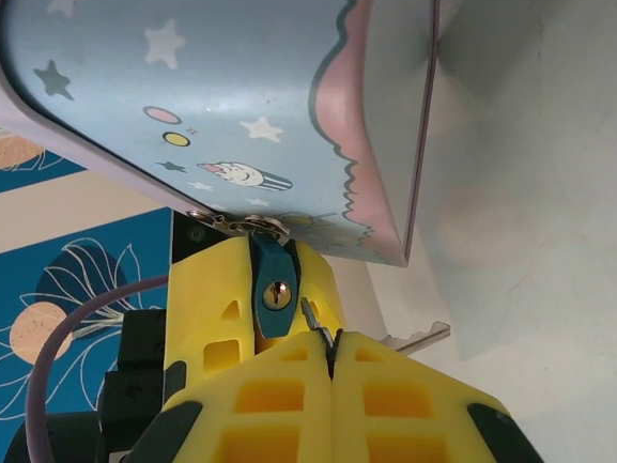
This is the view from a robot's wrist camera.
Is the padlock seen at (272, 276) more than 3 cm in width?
no
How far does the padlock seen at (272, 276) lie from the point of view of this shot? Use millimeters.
116 mm
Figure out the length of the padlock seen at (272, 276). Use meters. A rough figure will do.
0.03 m
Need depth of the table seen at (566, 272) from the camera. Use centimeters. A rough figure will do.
17 cm
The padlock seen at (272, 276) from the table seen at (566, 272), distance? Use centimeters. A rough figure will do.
13 cm
